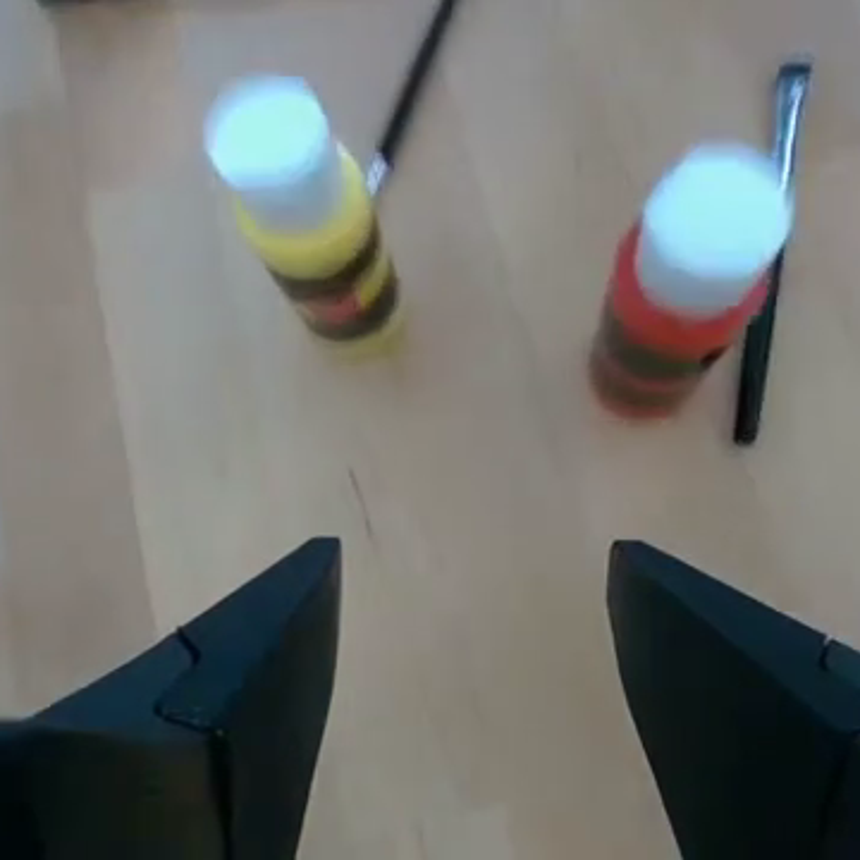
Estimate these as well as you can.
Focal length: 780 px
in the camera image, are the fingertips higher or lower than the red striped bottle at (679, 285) Lower.
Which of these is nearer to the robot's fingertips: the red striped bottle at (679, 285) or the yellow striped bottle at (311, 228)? The red striped bottle.
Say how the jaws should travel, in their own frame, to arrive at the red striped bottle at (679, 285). 45 mm right; 32 mm up; 57 mm forward.
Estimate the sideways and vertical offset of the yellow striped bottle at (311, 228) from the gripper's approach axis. 31 mm left; 40 mm up.
